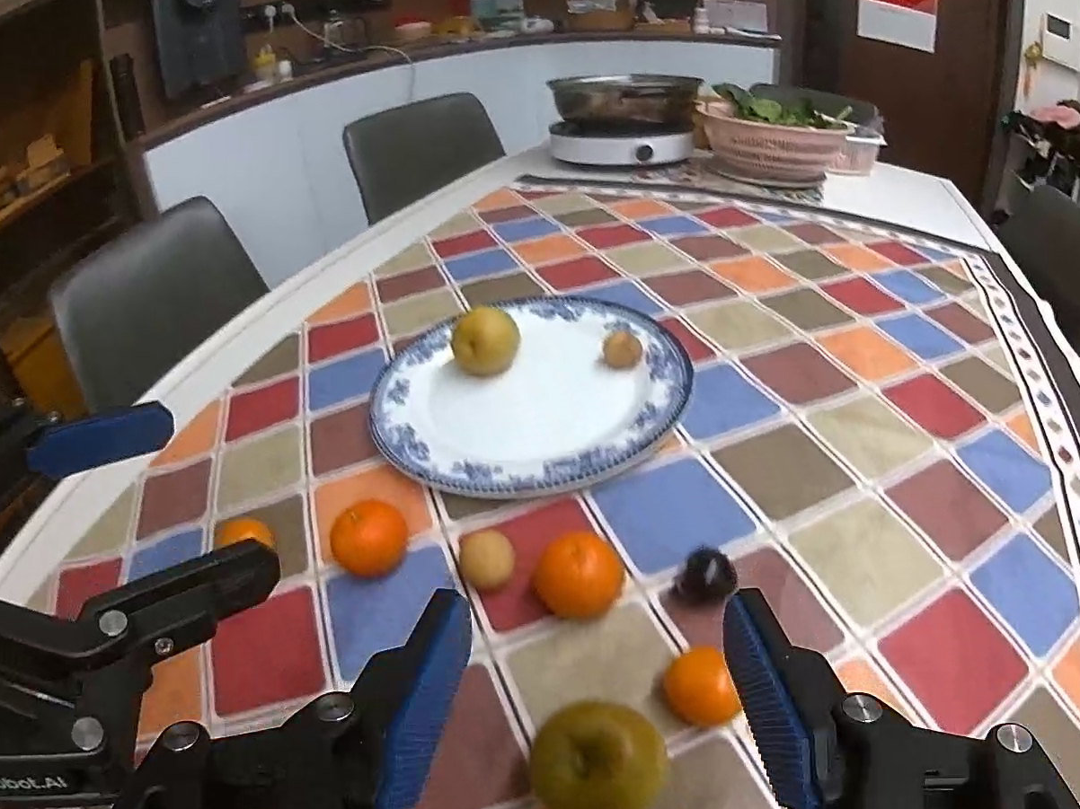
1. Which is closest to the camera between the pot and the blue-rimmed white plate?
The blue-rimmed white plate
2. Which sits in front relative to the camera, the yellow pear at (486,341) or the small pear at (486,558)?
The small pear
3. What would you say the width of the small pear at (486,558) is? Use cm. No need to be exact.
3 centimeters
4. will need to grip the yellow pear at (486,341), how wide is it
Use cm. No need to be exact.
5 centimeters
5. When you look at this photo, can you tell me which of the two, the small brown fruit or the green-brown apple, is positioned farther away from the camera that took it?
The small brown fruit
